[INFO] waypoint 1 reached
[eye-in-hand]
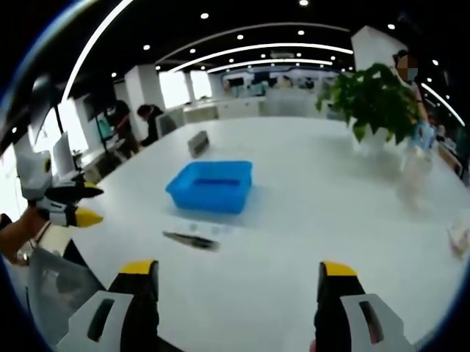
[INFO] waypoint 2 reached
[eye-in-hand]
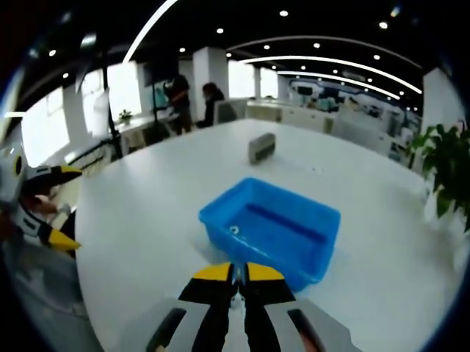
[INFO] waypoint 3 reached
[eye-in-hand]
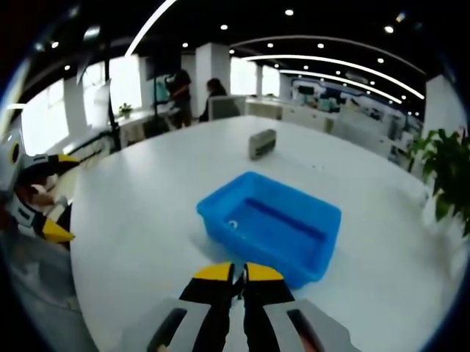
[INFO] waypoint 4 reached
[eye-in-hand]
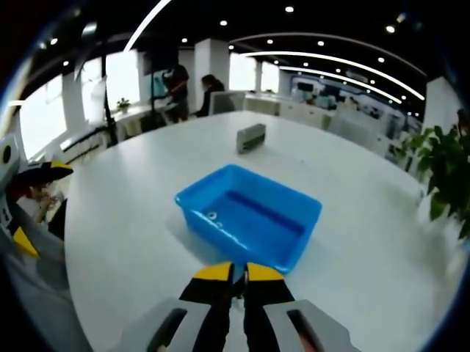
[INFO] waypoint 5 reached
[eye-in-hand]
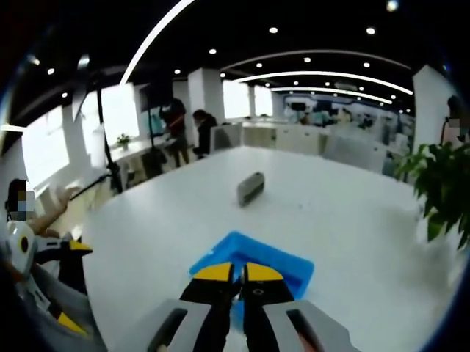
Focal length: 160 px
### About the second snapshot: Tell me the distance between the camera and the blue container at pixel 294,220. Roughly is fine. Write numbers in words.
twenty-four centimetres

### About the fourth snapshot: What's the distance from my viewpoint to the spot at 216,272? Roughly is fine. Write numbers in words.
nine centimetres

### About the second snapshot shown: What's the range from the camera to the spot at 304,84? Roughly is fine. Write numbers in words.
four hundred twenty-six centimetres

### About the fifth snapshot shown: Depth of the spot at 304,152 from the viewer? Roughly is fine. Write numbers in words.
two hundred thirty-nine centimetres

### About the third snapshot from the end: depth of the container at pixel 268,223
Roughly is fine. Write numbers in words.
twenty-four centimetres

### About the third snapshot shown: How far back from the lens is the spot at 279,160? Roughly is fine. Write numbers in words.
forty-four centimetres

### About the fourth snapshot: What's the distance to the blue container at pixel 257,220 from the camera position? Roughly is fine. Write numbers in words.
twenty-four centimetres

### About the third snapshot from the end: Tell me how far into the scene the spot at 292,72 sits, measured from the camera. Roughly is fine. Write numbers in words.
four hundred thirty-eight centimetres

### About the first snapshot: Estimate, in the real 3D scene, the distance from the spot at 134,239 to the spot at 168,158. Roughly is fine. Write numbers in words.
forty-one centimetres

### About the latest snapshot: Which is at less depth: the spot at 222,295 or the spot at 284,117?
the spot at 222,295

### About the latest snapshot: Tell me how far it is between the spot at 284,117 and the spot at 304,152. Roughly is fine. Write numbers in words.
three hundred fifty centimetres

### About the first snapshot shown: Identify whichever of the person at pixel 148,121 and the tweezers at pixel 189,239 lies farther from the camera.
the person

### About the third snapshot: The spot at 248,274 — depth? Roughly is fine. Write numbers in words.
nine centimetres

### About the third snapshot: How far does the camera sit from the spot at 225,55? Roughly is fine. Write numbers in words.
two hundred ninety-five centimetres

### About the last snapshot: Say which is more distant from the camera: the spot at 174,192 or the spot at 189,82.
the spot at 189,82

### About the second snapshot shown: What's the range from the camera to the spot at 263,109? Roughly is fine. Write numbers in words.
three hundred forty centimetres

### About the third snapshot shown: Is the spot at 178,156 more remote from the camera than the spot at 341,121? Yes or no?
no

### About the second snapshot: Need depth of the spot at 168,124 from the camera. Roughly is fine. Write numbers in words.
one hundred ninety-eight centimetres

